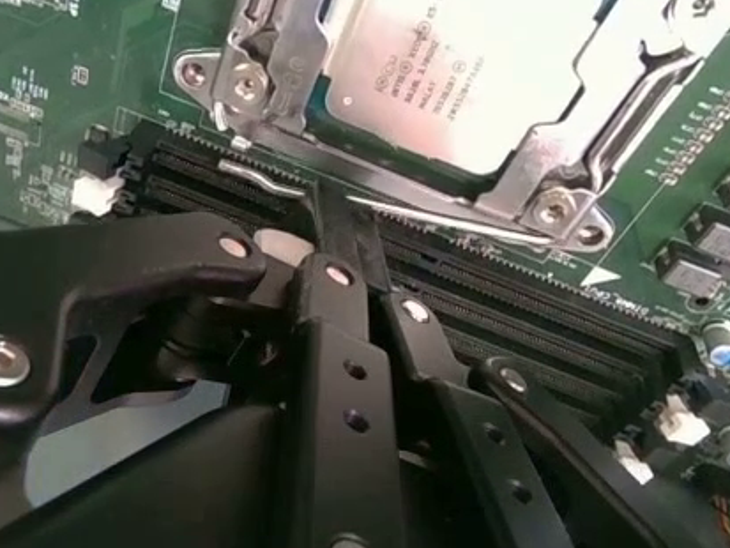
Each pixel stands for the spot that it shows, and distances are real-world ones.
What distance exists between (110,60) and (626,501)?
0.131 m

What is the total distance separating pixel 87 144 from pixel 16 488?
0.096 m

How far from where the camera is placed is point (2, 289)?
75 millimetres

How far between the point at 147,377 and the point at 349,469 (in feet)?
0.143

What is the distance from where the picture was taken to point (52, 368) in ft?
0.227

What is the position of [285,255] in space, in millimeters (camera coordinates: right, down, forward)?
(-15, -3, 127)

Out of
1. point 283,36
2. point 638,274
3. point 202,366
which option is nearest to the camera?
point 202,366

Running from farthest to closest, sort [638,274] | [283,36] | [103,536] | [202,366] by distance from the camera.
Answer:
1. [638,274]
2. [283,36]
3. [202,366]
4. [103,536]

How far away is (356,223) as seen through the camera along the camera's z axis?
0.147 meters

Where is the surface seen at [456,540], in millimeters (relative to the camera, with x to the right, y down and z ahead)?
(11, 31, 84)

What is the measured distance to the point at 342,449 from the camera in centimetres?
7.7

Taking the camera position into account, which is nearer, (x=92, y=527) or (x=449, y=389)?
(x=92, y=527)

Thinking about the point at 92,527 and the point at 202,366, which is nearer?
the point at 92,527

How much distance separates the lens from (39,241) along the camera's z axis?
85mm

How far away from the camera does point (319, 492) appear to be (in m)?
0.069

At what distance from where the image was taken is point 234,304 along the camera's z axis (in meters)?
0.106

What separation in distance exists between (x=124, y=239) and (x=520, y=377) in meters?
0.071

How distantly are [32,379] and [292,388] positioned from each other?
0.033 metres

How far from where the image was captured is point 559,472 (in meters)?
0.108

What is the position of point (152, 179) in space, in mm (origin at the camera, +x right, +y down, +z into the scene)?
(-50, -22, 161)

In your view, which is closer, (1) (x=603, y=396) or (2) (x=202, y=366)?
(2) (x=202, y=366)

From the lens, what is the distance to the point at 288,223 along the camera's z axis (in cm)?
15.7

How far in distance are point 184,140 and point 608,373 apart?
0.121 metres
